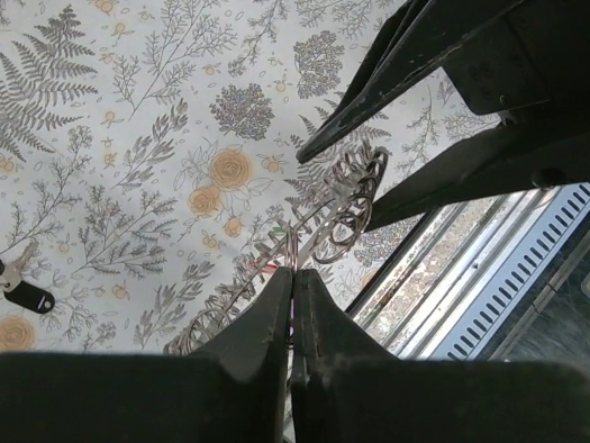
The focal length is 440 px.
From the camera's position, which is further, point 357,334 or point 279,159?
point 279,159

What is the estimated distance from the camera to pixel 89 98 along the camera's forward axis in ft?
1.396

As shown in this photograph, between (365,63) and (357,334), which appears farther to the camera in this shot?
(365,63)

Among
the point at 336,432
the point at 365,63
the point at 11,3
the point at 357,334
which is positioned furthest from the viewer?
the point at 11,3

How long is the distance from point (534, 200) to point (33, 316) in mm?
523

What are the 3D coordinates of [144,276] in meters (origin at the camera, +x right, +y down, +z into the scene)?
(-0.147, 0.053, 0.428)

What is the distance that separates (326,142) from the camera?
6.72 inches

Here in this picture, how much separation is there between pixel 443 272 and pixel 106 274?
0.339m

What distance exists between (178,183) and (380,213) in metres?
0.295

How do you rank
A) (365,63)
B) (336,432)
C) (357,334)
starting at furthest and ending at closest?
(365,63) → (357,334) → (336,432)

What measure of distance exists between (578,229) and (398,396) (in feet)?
1.741

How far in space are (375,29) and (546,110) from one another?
0.335 metres

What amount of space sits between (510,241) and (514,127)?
13.42 inches

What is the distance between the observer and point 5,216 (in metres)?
0.417

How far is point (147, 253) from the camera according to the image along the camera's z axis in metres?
0.428

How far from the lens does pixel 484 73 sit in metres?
0.174

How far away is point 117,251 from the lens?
426 mm

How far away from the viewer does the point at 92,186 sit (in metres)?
0.425

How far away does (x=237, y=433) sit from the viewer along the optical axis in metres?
0.048

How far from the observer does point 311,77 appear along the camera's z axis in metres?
0.444

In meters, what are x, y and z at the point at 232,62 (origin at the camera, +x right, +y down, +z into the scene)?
(-0.063, -0.159, 0.438)

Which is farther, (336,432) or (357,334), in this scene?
(357,334)

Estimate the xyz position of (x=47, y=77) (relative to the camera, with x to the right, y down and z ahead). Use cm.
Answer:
(-23.9, -14.0, 42.3)
